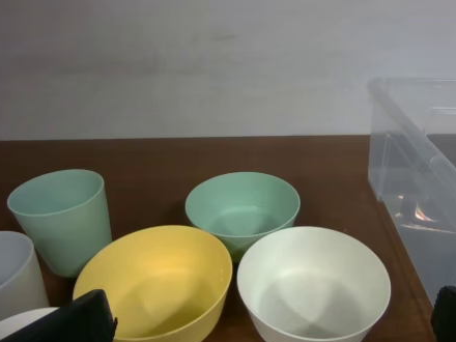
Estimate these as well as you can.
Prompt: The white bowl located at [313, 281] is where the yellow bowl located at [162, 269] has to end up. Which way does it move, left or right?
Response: right

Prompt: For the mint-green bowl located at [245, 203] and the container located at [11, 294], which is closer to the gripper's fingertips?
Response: the container

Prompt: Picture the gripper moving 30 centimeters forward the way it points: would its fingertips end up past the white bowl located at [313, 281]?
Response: yes

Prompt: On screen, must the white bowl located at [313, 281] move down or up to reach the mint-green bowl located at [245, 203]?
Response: up

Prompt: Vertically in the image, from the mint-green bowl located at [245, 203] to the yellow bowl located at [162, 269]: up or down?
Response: down

